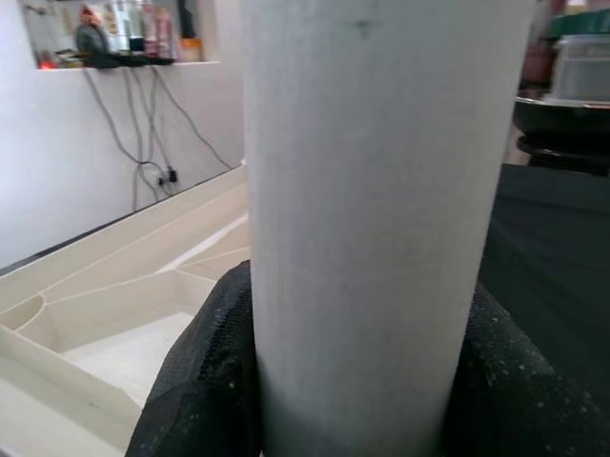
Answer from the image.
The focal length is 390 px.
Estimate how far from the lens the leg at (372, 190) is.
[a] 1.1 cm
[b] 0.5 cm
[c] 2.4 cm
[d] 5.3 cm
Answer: d
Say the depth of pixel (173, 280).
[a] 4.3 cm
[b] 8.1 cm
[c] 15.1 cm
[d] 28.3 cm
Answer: d
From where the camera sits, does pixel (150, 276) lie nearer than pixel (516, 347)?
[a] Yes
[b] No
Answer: b
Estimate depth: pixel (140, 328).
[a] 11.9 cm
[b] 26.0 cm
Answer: b
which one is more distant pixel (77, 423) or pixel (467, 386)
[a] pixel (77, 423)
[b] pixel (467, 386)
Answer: a
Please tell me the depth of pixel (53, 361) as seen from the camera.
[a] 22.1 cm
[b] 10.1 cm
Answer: a
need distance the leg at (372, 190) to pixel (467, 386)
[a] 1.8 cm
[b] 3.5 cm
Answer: b
